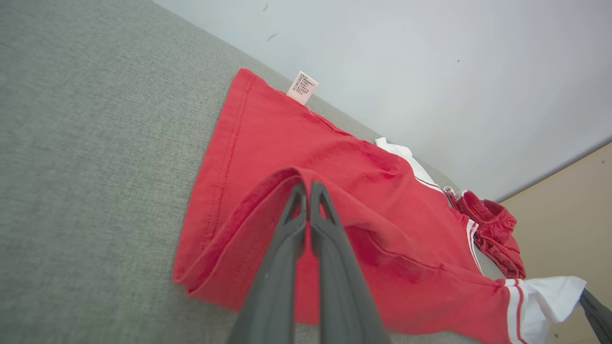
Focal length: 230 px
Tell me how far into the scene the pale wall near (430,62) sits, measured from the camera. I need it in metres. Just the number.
0.490

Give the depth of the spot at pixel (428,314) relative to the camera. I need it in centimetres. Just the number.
19.8

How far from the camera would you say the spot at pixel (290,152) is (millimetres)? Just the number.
211

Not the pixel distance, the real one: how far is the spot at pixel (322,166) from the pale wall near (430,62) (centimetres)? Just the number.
43.2

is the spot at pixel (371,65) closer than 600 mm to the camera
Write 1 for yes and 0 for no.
1

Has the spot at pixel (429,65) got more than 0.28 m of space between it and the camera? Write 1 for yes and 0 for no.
1

